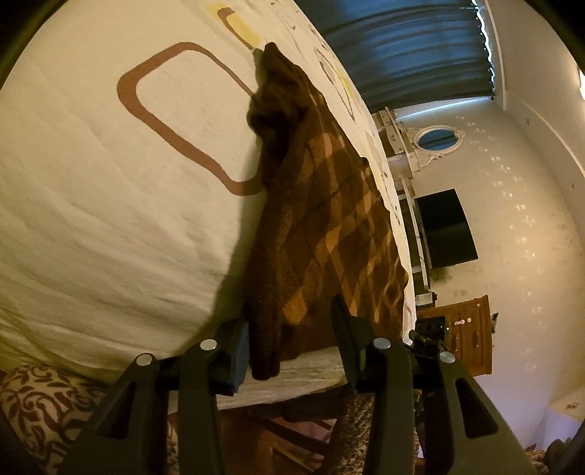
<question>Find which of the wooden cabinet at (464, 336) and the brown diamond-patterned knitted garment at (329, 227) lies farther from the camera. Answer in a sentence.</question>
<answer>From the camera's viewpoint, the farther of the wooden cabinet at (464, 336) and the brown diamond-patterned knitted garment at (329, 227) is the wooden cabinet.</answer>
<question>Which one is more distant from the lens: the spot at (358, 73) or the dark wall screen at (445, 227)? Answer in a sentence.</question>
<answer>Comparing how far the spot at (358, 73) and the dark wall screen at (445, 227) are from the camera, the farther is the spot at (358, 73).</answer>
<question>What's the distance from my viewpoint to the spot at (236, 324)? A rough figure will do. Answer in a sentence.</question>
<answer>The depth of the spot at (236, 324) is 0.1 m.</answer>
<question>is the spot at (155, 224) more distant from the lens than the spot at (421, 147)
Write 1 for yes and 0 for no.</question>
<answer>0</answer>
